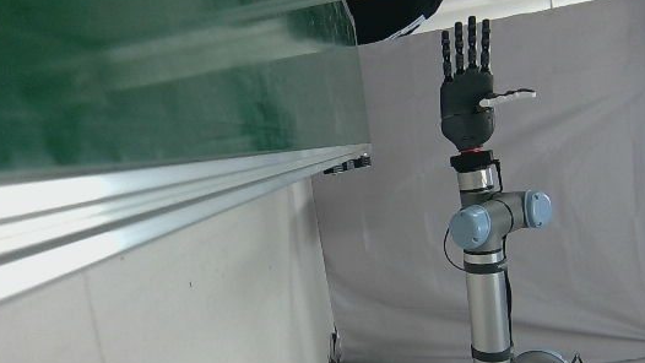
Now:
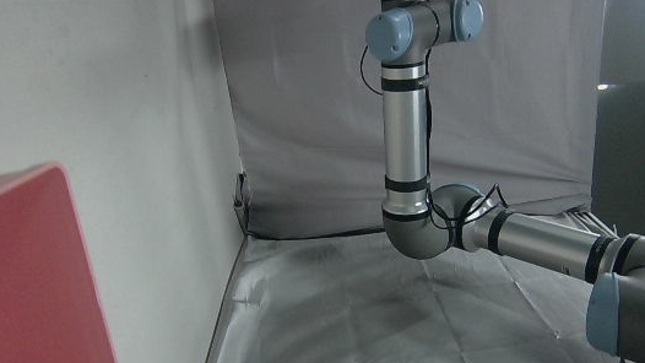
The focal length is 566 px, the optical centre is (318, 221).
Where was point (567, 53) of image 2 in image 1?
[635, 223]
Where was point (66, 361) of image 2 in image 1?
out of view
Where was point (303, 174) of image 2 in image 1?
[390, 333]
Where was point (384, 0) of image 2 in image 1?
[463, 192]
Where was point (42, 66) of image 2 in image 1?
[213, 284]
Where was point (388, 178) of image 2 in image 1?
[474, 348]
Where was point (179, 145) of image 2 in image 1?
[290, 320]
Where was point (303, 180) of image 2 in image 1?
[390, 339]
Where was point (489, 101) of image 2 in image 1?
[564, 266]
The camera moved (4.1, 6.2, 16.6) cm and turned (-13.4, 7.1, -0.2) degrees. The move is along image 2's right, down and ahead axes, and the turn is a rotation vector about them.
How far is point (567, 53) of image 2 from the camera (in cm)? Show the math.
In image 1: (635, 223)
Lens distortion: small
Without the rotation = (635, 223) rotated by (13.4, -7.1, 0.2) degrees = (555, 93)
Disparity in y = 93 - 53 = 40 px
Pixels from centre = 93 - 221 = -128 px
Depth = (focal length * move down - pixels from centre * move ahead) / disparity = (566 * 6.2 - (-128) * 16.6) / 40 = (3509.2 - (-2124.8)) / 40 = 5634 / 40 = 140.8 cm
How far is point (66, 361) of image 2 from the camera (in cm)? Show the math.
In image 1: out of view, so can't triangulate
Depth by eye: about 40.6 cm
